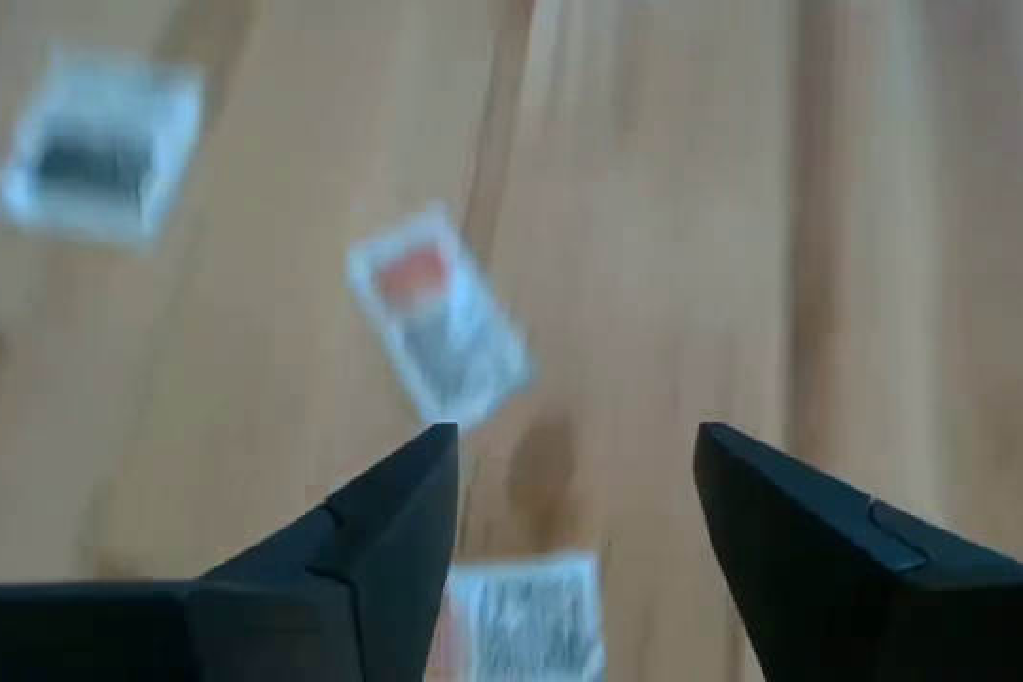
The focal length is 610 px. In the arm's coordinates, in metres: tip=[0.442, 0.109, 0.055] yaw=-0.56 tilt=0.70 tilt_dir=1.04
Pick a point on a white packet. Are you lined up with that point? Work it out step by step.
White packet: pixel (451, 340)
Spot straight below the gripper: (574, 483)
Error right in the image ≈ -0.033 m
Error up in the image ≈ 0.038 m
Image right, in the arm's axes = (cos(yaw), sin(yaw)) = (cos(-0.56), sin(-0.56)) = (0.847, -0.531)
Image up, in the arm's axes = (-sin(yaw), cos(yaw)) = (0.531, 0.847)
Move = error right × image right + error up × image up = -0.033 × (0.847, -0.531) + 0.038 × (0.531, 0.847) = (-0.008, 0.050) m
New position = tip + move = (0.442, 0.109) + (-0.008, 0.050) = (0.434, 0.159) m
Distance to move = √((-0.008)² + 0.050²) = 0.051 m
Lined up (within 0.02 m)? 0.051 ≥ 0.02, so no
